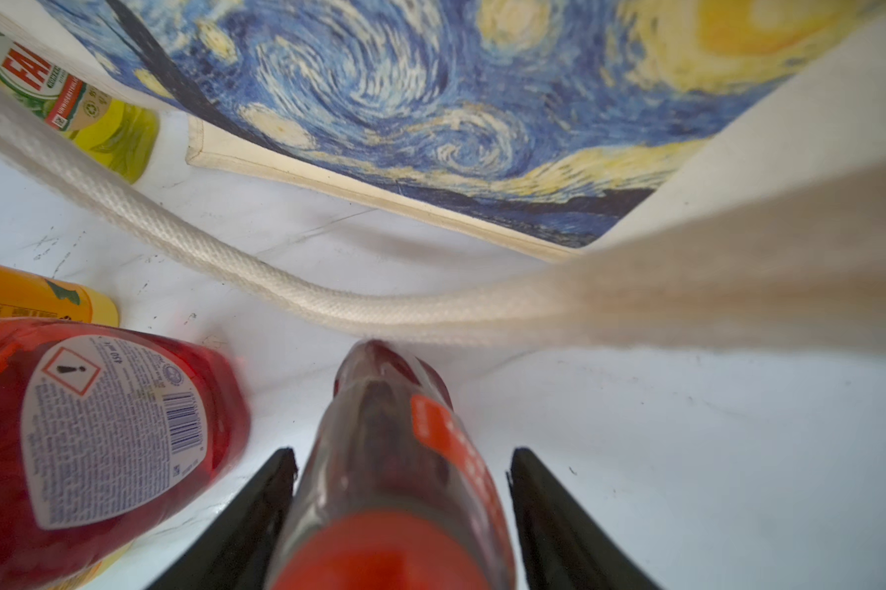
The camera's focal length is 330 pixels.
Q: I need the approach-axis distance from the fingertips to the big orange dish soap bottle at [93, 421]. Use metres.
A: It's 0.028 metres.
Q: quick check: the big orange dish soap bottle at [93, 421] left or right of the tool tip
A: Should be left.
